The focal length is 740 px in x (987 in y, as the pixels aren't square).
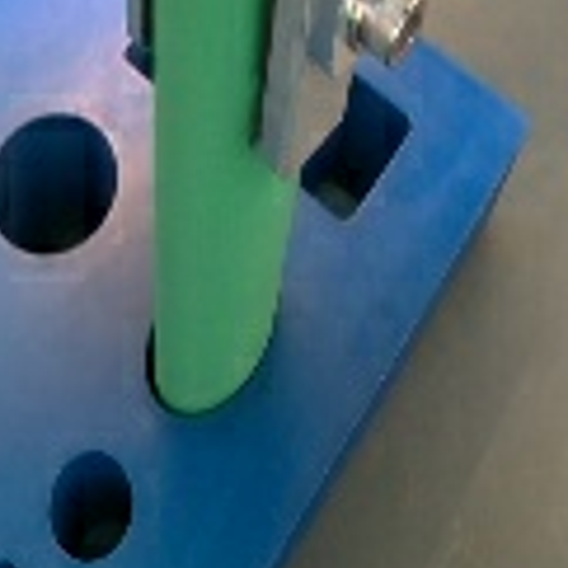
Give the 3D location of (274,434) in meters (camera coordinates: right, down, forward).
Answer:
(-0.003, 0.031, 0.210)

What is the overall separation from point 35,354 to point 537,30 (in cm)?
25.6

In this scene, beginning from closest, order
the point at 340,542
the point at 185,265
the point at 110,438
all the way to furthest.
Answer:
the point at 185,265
the point at 110,438
the point at 340,542

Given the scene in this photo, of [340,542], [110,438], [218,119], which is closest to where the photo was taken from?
[218,119]

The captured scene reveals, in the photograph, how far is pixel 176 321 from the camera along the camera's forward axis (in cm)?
18.9

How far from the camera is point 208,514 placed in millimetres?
200

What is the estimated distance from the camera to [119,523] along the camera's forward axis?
236 millimetres

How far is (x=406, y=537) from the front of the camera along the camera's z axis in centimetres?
25.4

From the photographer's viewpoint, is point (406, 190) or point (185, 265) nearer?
point (185, 265)

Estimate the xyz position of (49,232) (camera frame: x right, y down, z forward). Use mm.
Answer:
(-91, -15, 275)

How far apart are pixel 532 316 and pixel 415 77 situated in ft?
0.273

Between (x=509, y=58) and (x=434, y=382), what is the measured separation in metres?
0.130

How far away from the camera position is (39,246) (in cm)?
27.5

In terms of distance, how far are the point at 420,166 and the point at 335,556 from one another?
10.0 cm

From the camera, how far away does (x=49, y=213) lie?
27.2cm

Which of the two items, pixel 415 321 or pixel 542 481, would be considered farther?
pixel 542 481

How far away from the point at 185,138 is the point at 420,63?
144 mm

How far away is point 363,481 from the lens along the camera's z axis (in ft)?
0.854

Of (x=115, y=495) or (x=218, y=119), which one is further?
(x=115, y=495)

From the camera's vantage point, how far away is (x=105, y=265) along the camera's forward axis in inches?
8.81

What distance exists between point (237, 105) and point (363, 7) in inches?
1.41

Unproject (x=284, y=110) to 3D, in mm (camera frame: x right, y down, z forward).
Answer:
(0, -23, 132)

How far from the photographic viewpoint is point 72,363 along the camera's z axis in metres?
0.211
